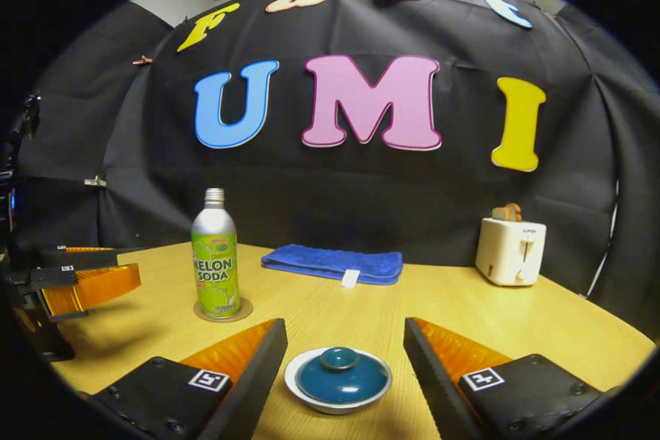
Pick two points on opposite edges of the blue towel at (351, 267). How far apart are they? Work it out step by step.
Physical span ≈ 37.4 cm
Edge pixels: (261, 261), (401, 271)
Span in the image = √((401 - 261)² + (271 - 261)²) = 140 px
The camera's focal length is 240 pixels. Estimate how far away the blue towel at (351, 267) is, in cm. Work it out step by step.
Depth = focal length × physical span / span in the image = 240 × 37.4 / 140 = 64.1 cm
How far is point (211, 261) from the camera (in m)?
0.272
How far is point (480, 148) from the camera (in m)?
0.556
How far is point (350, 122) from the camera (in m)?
0.605
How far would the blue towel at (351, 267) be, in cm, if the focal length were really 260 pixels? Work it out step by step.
Depth = focal length × physical span / span in the image = 260 × 37.4 / 140 = 69.5 cm
